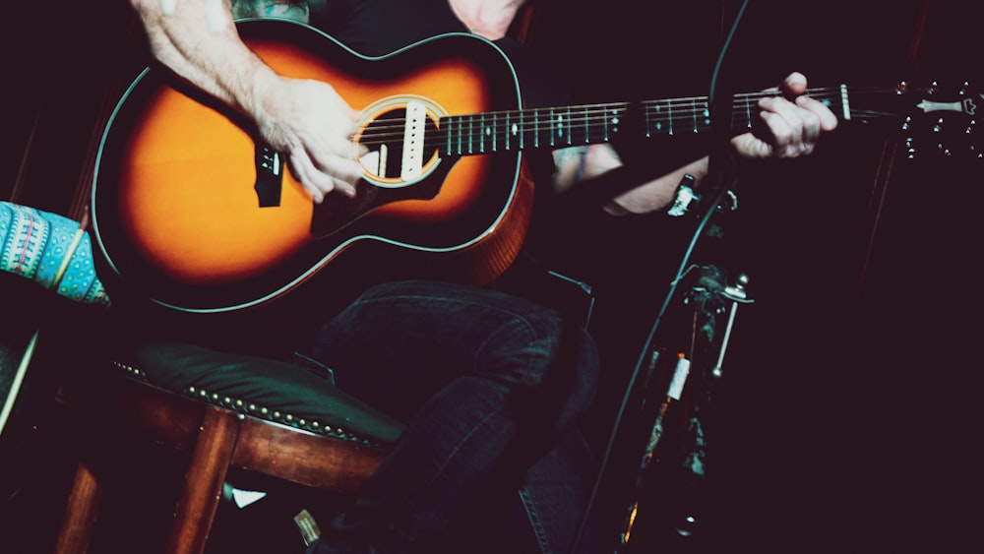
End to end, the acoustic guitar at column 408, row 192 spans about 40 inches.
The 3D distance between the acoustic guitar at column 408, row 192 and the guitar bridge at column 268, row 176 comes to 6 inches.
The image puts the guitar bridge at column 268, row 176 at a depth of 28 inches.
